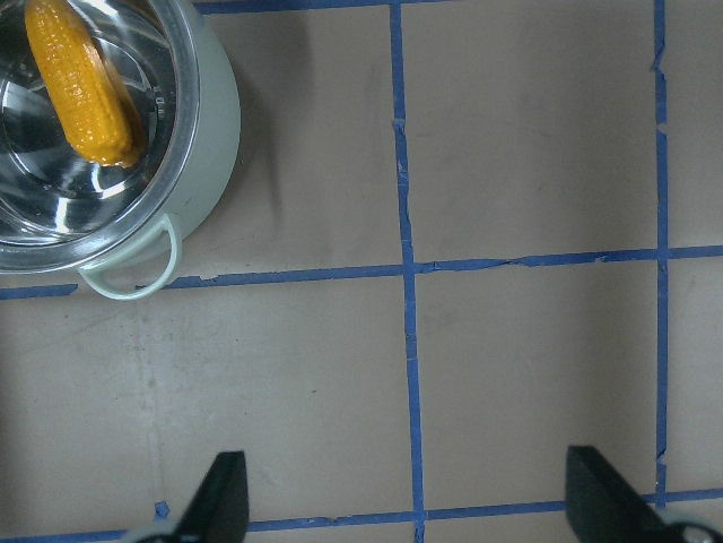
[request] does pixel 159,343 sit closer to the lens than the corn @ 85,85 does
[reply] No.
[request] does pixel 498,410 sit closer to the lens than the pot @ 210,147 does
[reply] No.
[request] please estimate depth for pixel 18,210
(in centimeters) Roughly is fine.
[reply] Its depth is about 41 centimeters.
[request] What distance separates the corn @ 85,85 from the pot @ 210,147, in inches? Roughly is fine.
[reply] I'd say 4 inches.
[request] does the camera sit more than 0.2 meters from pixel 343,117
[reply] Yes.
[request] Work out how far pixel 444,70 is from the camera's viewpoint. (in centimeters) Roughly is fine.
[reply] It's 46 centimeters away.
